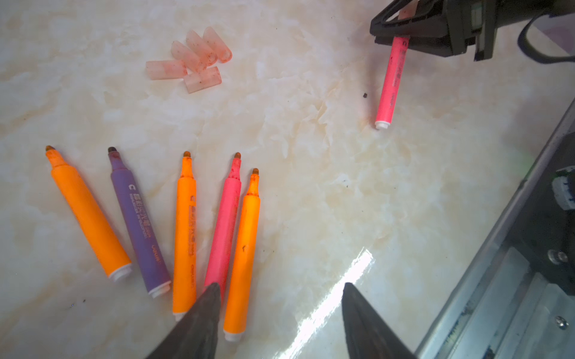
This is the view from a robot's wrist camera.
Compute the up-down displacement of the orange pen at (238, 298) from the gripper's pointing axis in the tool frame.

Down: 5.1 centimeters

The pink pen at (218, 264) is to the right of the end effector, true?

No

Looking at this frame, how far are the fingertips from the purple pen at (142, 237)?

11.7 centimeters

Say whether the arm needs to shift left or right to align with the orange pen at (238, 298).

Left

How far is it, along the gripper's heading, from the fingertips to the orange pen at (238, 298)?

3.4 centimeters

Question for the scene: gripper goes 9 centimeters ahead in its facing direction — is the pink pen at (218, 264) still beyond it?

No

